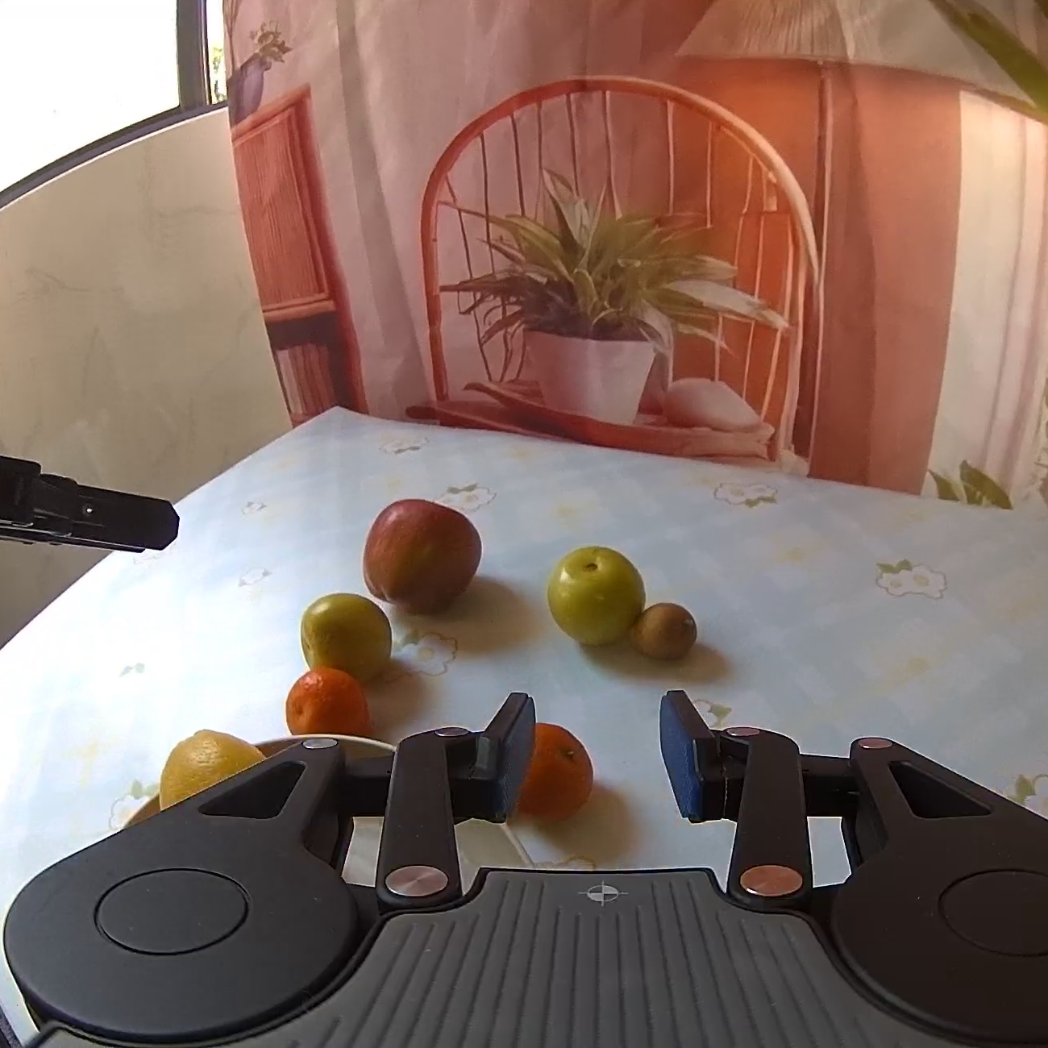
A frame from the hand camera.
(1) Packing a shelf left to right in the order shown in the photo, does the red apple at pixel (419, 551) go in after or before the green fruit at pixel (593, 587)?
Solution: Before
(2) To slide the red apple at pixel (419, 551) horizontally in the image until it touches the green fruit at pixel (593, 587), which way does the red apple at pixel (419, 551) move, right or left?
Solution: Right
